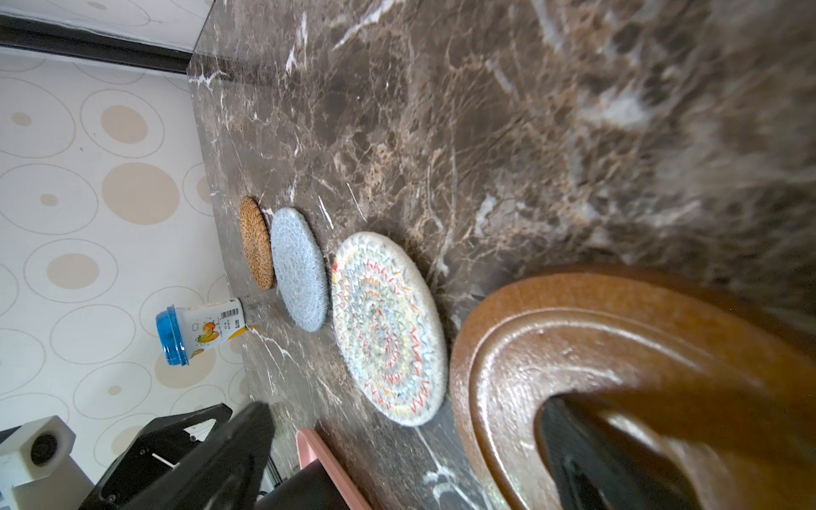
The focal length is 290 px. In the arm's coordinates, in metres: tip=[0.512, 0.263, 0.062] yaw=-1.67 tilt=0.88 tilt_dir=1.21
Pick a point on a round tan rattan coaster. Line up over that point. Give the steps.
Round tan rattan coaster: pixel (253, 225)
Going straight down, the gripper lands at: (466, 372)
Gap right in the image ≈ -0.304 m
Gap up in the image ≈ 0.014 m
Image right, in the arm's axes = (cos(yaw), sin(yaw)) = (cos(-1.67), sin(-1.67)) = (-0.099, -0.995)
Image up, in the arm's axes = (-sin(yaw), cos(yaw)) = (0.995, -0.099)
Move = gap right × image right + gap up × image up = -0.304 × (-0.099, -0.995) + 0.014 × (0.995, -0.099) = (0.044, 0.301) m
Target = tip + move = (0.512, 0.263) + (0.044, 0.301) = (0.556, 0.564) m
Length of the move = √(0.044² + 0.301²) = 0.304 m
Lined up before moving (within 0.02 m)? 0.304 ≥ 0.02, so no
